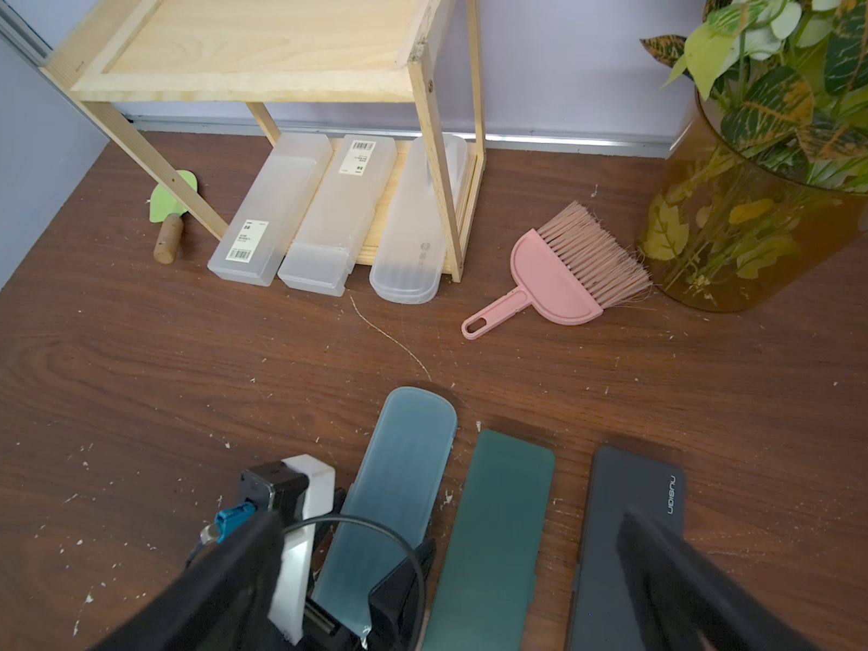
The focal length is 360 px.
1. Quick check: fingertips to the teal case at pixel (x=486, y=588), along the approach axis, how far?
109mm.
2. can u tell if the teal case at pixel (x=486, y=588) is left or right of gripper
Right.
